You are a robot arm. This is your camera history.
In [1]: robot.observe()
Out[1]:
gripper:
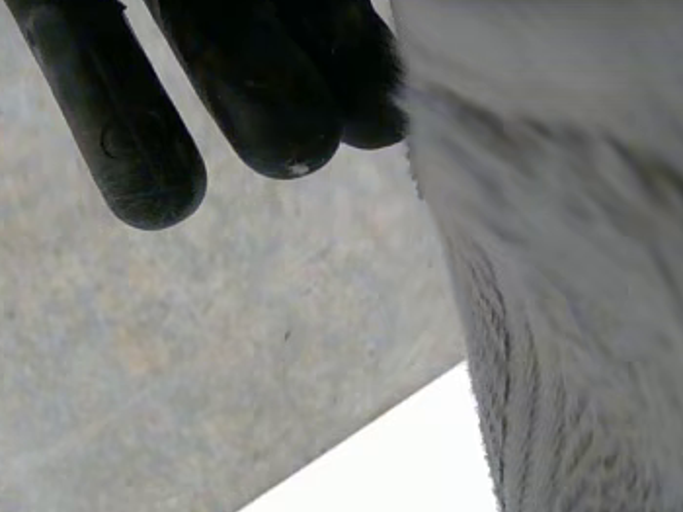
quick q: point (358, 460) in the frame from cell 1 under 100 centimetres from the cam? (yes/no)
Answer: yes
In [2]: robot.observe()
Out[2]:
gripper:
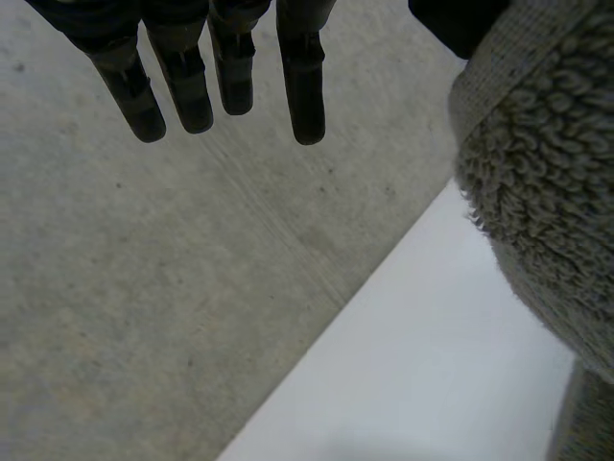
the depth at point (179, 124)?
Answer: Close to 50.8 centimetres.
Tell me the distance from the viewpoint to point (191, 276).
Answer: Maybe 46.7 centimetres.
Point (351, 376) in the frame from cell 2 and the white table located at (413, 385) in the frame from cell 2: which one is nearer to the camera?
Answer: It looks like the white table located at (413, 385) in the frame from cell 2 is nearer.
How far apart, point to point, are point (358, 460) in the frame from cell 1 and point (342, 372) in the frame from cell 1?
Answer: Estimated: 7.0 centimetres.
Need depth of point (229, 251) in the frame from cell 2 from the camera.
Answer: I'd say 49.8 centimetres.
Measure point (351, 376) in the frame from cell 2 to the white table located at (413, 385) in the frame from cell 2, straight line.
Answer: Approximately 8.9 centimetres.
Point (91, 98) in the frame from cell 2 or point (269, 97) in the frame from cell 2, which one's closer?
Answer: That would be point (91, 98) in the frame from cell 2.
